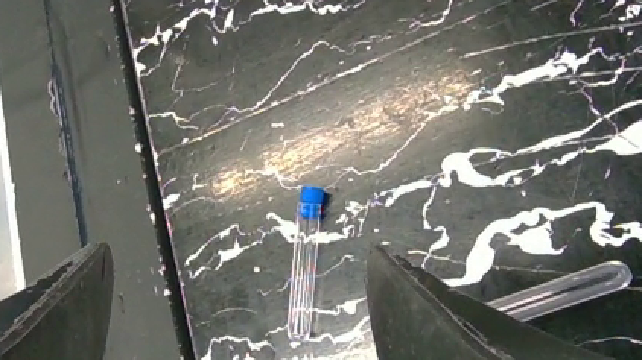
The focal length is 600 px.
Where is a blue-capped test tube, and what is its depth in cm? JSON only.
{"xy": [305, 265], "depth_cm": 33.4}
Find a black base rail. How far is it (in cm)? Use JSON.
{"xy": [81, 114], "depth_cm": 43.2}
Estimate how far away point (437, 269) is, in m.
0.30
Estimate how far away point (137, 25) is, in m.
0.42
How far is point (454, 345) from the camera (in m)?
0.09
